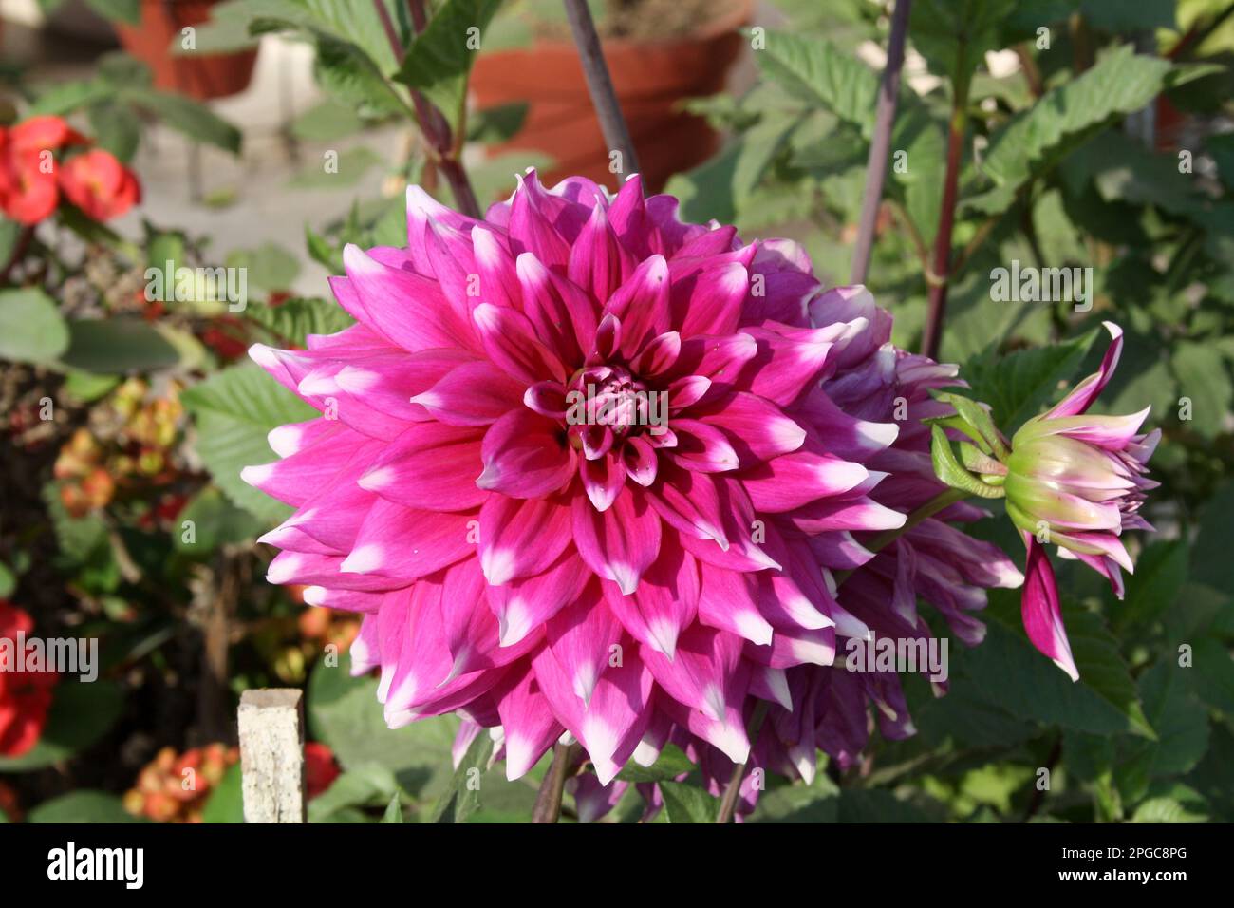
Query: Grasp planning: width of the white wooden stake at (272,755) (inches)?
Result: 0.8 in
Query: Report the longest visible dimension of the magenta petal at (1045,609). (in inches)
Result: 1.7 in
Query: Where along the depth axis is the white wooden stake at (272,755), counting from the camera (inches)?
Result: 22.5 in
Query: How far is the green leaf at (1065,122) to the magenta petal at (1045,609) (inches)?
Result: 10.9 in
